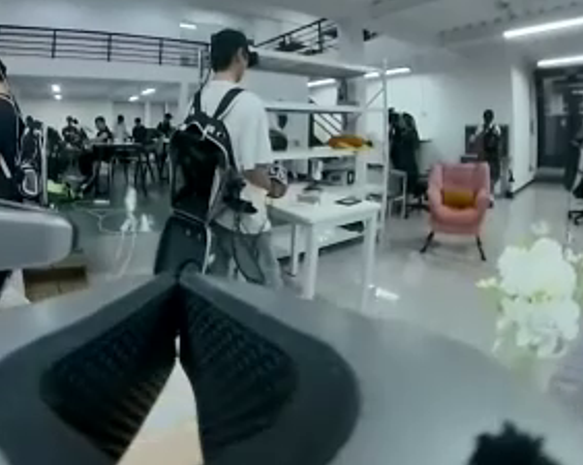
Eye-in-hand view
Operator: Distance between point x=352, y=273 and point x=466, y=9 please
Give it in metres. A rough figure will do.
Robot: 3.6 m
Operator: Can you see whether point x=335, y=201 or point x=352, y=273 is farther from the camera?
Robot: point x=352, y=273
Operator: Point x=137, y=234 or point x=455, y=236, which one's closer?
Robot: point x=137, y=234
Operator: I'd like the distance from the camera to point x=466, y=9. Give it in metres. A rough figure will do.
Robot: 3.4 m
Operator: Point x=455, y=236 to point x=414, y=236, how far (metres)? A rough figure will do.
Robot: 0.5 m
